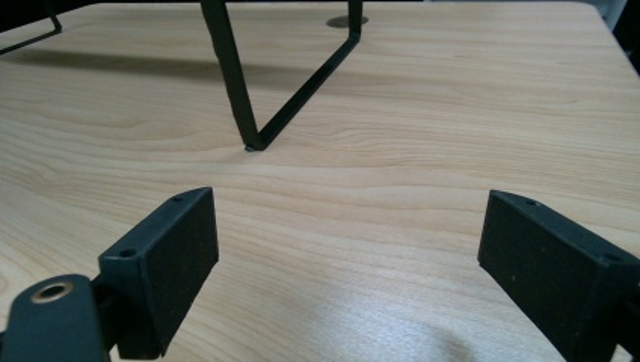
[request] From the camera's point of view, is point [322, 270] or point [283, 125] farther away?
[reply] point [283, 125]
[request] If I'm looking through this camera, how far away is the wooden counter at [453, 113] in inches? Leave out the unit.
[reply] 8.3
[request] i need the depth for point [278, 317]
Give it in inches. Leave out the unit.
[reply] 4.7
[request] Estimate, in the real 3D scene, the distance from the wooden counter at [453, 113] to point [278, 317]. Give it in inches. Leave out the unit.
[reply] 6.5
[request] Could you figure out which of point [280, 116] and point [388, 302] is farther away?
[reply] point [280, 116]
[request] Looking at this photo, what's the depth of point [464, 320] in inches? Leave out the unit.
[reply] 4.4
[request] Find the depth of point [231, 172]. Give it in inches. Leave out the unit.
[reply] 7.3
